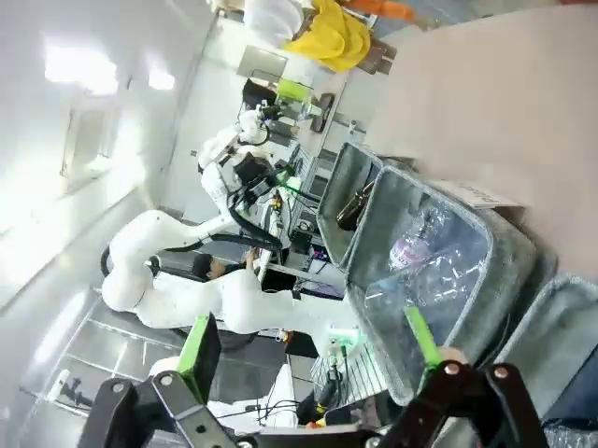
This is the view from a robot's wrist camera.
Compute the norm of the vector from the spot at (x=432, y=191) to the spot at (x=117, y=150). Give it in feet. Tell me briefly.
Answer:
Close to 11.5 ft.
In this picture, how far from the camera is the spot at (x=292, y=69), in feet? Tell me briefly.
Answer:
Around 17.0 ft.
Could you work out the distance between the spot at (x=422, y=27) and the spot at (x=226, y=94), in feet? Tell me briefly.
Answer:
Best guess: 11.5 ft.
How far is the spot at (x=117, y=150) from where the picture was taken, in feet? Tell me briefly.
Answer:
10.1 ft.
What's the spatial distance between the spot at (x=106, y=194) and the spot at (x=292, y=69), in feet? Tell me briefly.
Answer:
I'd say 11.9 ft.
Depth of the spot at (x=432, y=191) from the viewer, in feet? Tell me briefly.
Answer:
1.2 ft from the camera.
